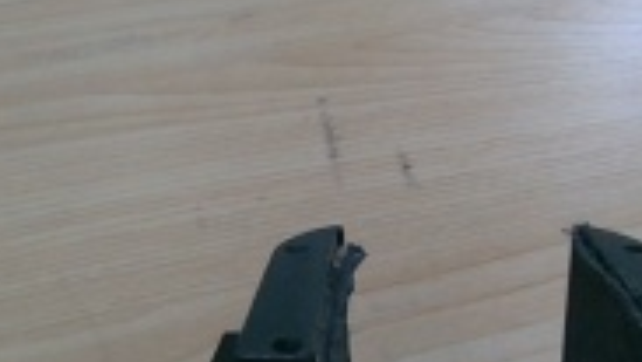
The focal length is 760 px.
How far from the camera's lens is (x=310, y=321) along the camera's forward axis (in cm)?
8.0

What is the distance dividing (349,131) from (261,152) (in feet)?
0.094

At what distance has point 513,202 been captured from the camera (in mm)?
221

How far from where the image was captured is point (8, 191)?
24.2 cm

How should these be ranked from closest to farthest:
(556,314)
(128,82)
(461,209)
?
1. (556,314)
2. (461,209)
3. (128,82)

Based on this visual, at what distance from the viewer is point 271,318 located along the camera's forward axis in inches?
3.21

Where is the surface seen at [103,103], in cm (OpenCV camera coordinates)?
(-7.3, -2.5, 26.7)

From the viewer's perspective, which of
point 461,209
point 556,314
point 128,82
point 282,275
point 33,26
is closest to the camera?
point 282,275

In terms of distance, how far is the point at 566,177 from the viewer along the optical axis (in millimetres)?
225

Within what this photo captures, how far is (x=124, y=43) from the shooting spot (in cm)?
29.1

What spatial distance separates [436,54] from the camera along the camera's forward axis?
27.1 cm

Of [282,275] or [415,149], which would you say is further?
[415,149]

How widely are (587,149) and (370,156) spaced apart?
0.068m

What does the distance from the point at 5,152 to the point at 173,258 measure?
0.077 m

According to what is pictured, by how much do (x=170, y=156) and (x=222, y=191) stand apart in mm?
24

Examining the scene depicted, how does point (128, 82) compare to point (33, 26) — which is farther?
point (33, 26)

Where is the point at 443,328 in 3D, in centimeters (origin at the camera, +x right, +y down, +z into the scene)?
(3.2, 3.8, 19.3)

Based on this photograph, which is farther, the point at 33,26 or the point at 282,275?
the point at 33,26

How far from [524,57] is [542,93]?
0.75 inches

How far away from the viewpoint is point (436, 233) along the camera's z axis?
0.215m

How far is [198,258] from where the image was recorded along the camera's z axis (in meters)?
0.216

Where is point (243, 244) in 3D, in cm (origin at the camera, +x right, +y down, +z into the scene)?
(-2.1, 1.8, 21.8)

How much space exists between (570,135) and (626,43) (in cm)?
5.4
